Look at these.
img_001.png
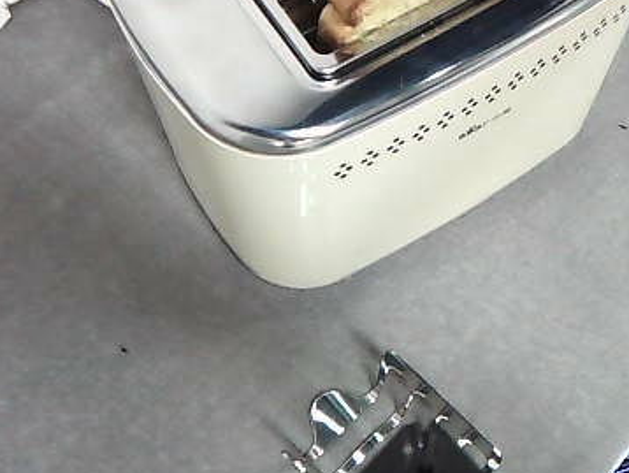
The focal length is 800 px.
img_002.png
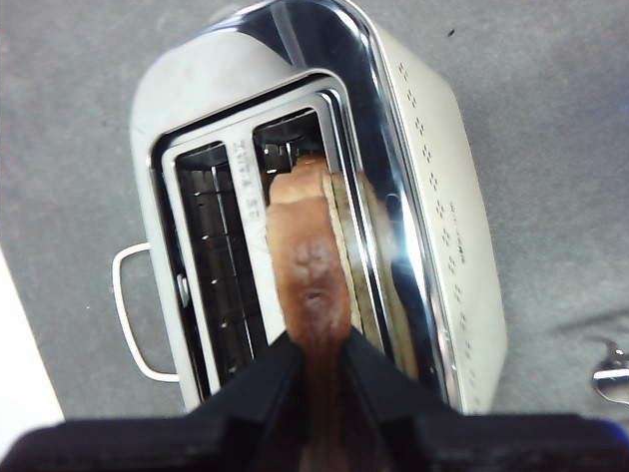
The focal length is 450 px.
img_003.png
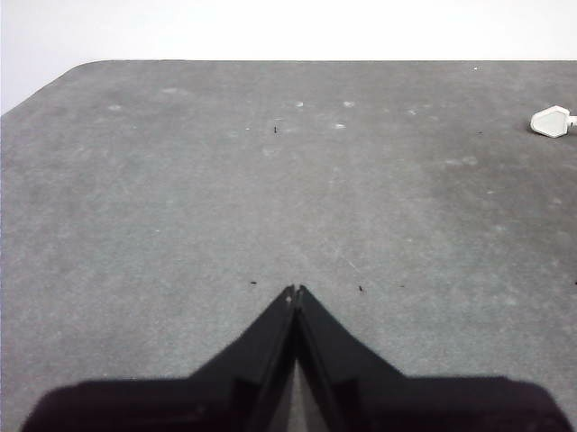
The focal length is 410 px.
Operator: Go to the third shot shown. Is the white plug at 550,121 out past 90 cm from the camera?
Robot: nope
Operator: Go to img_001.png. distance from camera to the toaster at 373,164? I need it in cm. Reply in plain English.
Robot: Approximately 35.7 cm.
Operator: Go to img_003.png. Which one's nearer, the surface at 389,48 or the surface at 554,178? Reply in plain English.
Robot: Should be the surface at 554,178.
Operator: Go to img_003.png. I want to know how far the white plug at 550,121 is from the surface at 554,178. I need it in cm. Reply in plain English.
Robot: My estimate is 10.6 cm.
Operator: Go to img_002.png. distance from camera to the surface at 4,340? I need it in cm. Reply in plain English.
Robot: Its depth is about 63.8 cm.
